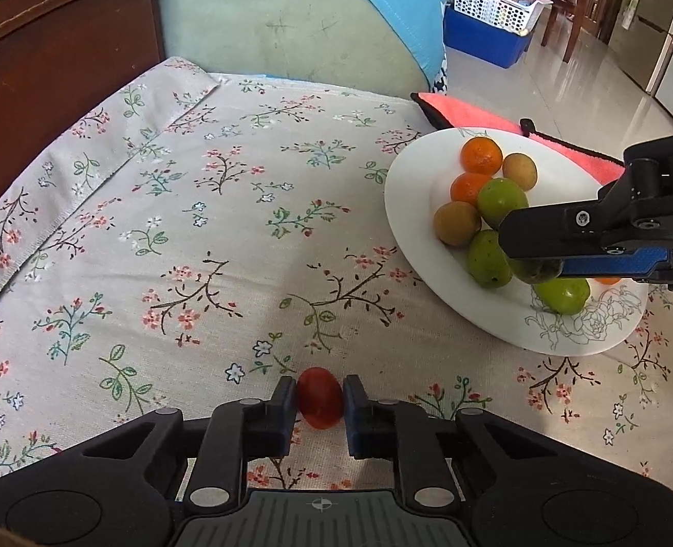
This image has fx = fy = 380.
Under 24 cm from the camera, the small red tomato at (320, 398)? Yes or no?
yes
How far away does the floral cloth at (169, 247) sit from the point where this was shot? Tell me briefly.
I'd say 21.5 cm.
Say whether the spot at pixel (209, 248) is located less than 10 cm from the camera that shot this. Yes or no?
no
Give the depth of the plate at (410, 205) relative to the camera. Tell me briefly.
Depth: 23.6 cm.
depth of the green fruit at (535, 270)
Tell me briefly.
It's roughly 11.3 cm from the lens.
Give the depth of the spot at pixel (21, 106) relative to the camera. Tell me briefly.
The depth is 19.7 cm.
I'd like the distance from the camera to the spot at pixel (163, 9). Tell me briefly.
That's 33.4 cm.
